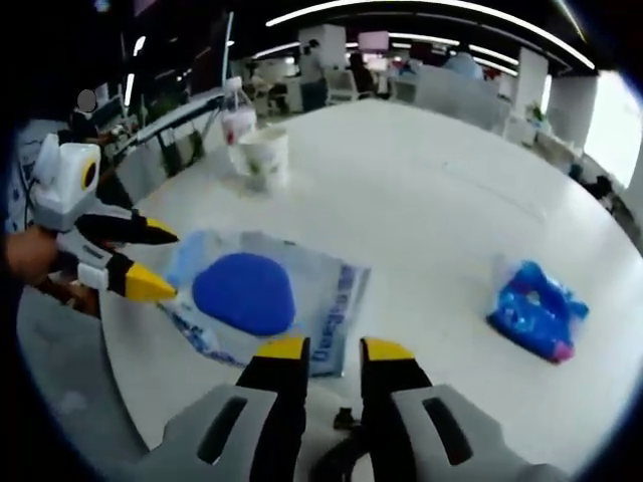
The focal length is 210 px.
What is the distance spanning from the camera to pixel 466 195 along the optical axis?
281 mm

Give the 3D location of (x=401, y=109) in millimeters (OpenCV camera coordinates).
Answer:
(279, -535, 690)

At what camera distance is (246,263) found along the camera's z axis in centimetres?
19.6

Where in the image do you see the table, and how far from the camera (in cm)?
(451, 191), 28.8 cm

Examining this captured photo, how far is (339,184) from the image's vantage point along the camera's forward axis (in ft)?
0.997

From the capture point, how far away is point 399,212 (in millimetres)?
256

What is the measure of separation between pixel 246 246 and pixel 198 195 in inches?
7.83

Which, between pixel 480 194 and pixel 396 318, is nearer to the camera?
pixel 396 318

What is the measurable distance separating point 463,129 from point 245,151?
0.716 meters

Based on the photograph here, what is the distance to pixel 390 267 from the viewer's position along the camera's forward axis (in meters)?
0.200

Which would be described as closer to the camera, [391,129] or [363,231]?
[363,231]

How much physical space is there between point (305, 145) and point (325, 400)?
44.6 centimetres

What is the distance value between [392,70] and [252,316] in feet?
10.471

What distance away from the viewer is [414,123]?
55.2 cm

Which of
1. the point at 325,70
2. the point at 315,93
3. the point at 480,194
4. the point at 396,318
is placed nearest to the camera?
the point at 396,318

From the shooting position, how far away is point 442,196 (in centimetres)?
27.9

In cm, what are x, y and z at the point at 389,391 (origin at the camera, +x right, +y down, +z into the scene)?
(2.1, 5.4, 6.2)

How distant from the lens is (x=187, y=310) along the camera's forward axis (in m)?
0.166
